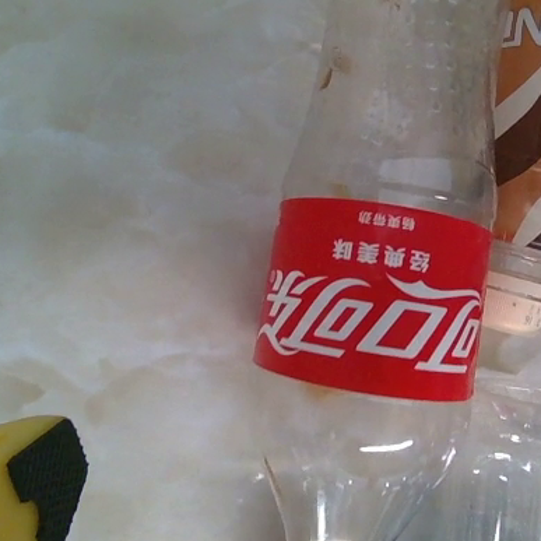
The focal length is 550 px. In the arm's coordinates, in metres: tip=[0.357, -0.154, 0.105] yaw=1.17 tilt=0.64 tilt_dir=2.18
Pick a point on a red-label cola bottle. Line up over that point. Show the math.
Red-label cola bottle: at (378, 299)
Spot straight below the gripper: (284, 400)
Gap right in the image ≈ 0.019 m
Gap up in the image ≈ 0.024 m
Image right, in the arm's axes = (cos(yaw), sin(yaw)) = (cos(1.17), sin(1.17)) = (0.390, 0.921)
Image up, in the arm's axes = (-sin(yaw), cos(yaw)) = (-0.921, 0.390)
Move = gap right × image right + gap up × image up = 0.019 × (0.390, 0.921) + 0.024 × (-0.921, 0.390) = (-0.015, 0.027) m
Goal = tip + move = (0.357, -0.154) + (-0.015, 0.027) = (0.342, -0.127) m
Distance to move = √((-0.015)² + 0.027²) = 0.031 m
Lined up already (within 0.02 m)? 0.031 ≥ 0.02, so no
